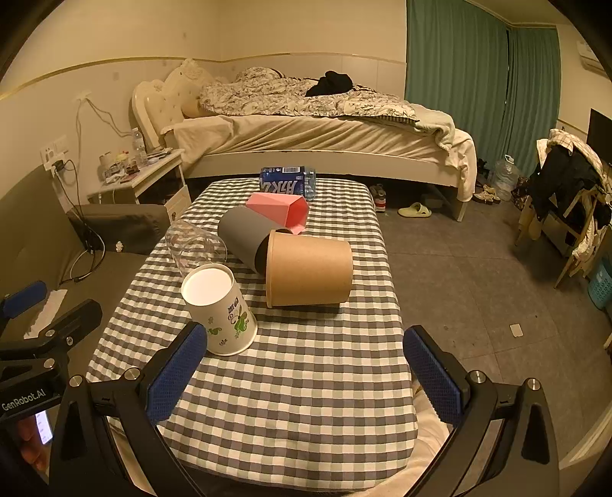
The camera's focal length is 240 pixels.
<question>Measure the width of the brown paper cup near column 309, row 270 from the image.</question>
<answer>About 88 mm</answer>
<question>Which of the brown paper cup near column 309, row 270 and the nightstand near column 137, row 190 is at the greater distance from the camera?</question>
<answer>The nightstand</answer>
